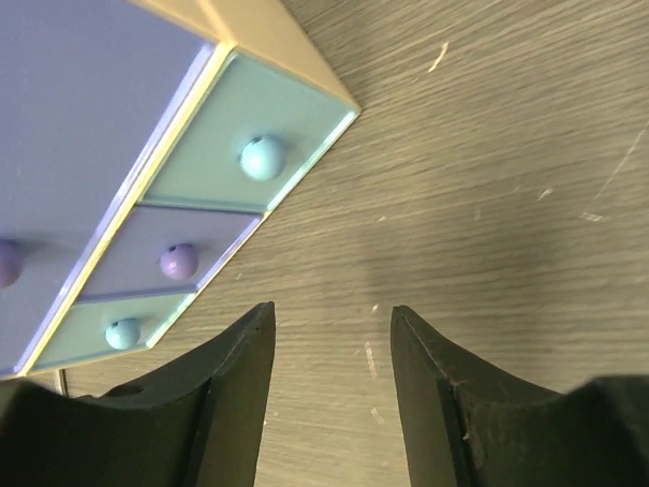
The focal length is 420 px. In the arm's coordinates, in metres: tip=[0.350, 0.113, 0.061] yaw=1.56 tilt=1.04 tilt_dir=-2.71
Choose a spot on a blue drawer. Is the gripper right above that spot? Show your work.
Blue drawer: at (255, 101)
Going straight down, the gripper lands at: (397, 303)
Offset right in the image ≈ -0.028 m
Offset up in the image ≈ 0.079 m
Image right, in the arm's axes = (cos(yaw), sin(yaw)) = (cos(1.56), sin(1.56)) = (0.011, 1.000)
Image up, in the arm's axes = (-sin(yaw), cos(yaw)) = (-1.000, 0.011)
Move = offset right · image right + offset up · image up = -0.028 · (0.011, 1.000) + 0.079 · (-1.000, 0.011) = (-0.079, -0.027) m
Goal = tip + move = (0.350, 0.113) + (-0.079, -0.027) = (0.271, 0.086) m
Distance to move = √((-0.079)² + (-0.027)²) = 0.083 m
Lined up (within 0.02 m)? 0.083 ≥ 0.02, so no
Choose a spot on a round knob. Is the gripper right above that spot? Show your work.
Round knob: at (263, 156)
Going straight down, the gripper lands at: (397, 303)
Offset right in the image ≈ -0.038 m
Offset up in the image ≈ 0.063 m
Image right, in the arm's axes = (cos(yaw), sin(yaw)) = (cos(1.56), sin(1.56)) = (0.011, 1.000)
Image up, in the arm's axes = (-sin(yaw), cos(yaw)) = (-1.000, 0.011)
Move = offset right · image right + offset up · image up = -0.038 · (0.011, 1.000) + 0.063 · (-1.000, 0.011) = (-0.063, -0.037) m
Goal = tip + move = (0.350, 0.113) + (-0.063, -0.037) = (0.287, 0.076) m
Distance to move = √((-0.063)² + (-0.037)²) = 0.073 m
Lined up (within 0.02 m)? 0.073 ≥ 0.02, so no
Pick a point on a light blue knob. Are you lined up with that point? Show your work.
Light blue knob: at (122, 335)
Going straight down, the gripper lands at: (397, 303)
Offset right in the image ≈ -0.160 m
Offset up in the image ≈ -0.024 m
Image right, in the arm's axes = (cos(yaw), sin(yaw)) = (cos(1.56), sin(1.56)) = (0.011, 1.000)
Image up, in the arm's axes = (-sin(yaw), cos(yaw)) = (-1.000, 0.011)
Move = offset right · image right + offset up · image up = -0.160 · (0.011, 1.000) + (-0.024) · (-1.000, 0.011) = (0.022, -0.160) m
Goal = tip + move = (0.350, 0.113) + (0.022, -0.160) = (0.372, -0.047) m
Distance to move = √(0.022² + (-0.160)²) = 0.162 m
Lined up (within 0.02 m)? 0.162 ≥ 0.02, so no
